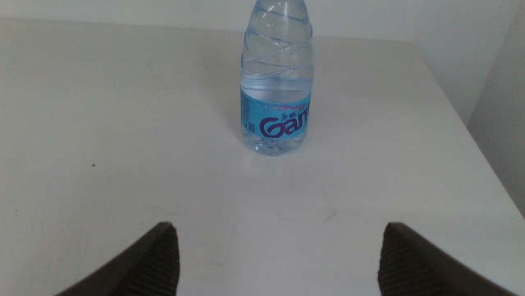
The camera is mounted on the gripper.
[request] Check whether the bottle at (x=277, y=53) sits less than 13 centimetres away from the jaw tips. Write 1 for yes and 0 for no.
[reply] 0
